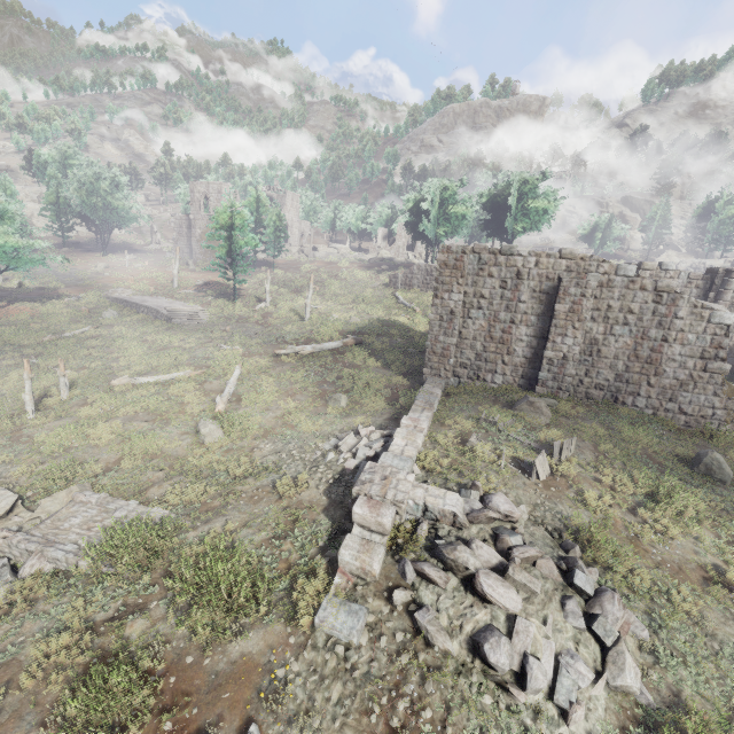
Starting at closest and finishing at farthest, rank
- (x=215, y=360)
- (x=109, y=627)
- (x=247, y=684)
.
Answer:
(x=247, y=684), (x=109, y=627), (x=215, y=360)

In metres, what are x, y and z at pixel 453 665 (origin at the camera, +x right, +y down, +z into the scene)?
(1.47, 5.08, 6.24)

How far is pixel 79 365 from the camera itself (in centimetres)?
2106

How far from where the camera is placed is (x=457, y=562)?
718cm

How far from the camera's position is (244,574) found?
24.1 feet

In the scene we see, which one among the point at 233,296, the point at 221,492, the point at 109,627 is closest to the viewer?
the point at 109,627

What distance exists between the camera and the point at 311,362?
20000mm

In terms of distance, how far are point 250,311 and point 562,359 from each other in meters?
26.3

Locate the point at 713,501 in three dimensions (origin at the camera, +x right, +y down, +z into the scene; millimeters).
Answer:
(10531, 4091, 11141)

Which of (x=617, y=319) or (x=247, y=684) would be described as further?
(x=617, y=319)

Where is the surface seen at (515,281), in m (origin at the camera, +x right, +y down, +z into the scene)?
(6.33, -3.64, 15.65)

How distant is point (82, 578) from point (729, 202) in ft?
298

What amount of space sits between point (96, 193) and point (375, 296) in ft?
165

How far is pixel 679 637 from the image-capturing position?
7336mm

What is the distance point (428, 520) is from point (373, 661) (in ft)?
10.1

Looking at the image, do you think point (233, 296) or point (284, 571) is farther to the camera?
point (233, 296)

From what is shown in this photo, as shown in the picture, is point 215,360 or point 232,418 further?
point 215,360

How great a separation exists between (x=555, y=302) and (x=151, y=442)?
16436 mm

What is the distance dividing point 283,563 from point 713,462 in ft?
44.5

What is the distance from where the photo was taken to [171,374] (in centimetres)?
1795

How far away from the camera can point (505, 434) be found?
41.7 ft

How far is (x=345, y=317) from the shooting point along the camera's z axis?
1149 inches

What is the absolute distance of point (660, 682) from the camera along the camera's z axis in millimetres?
6543
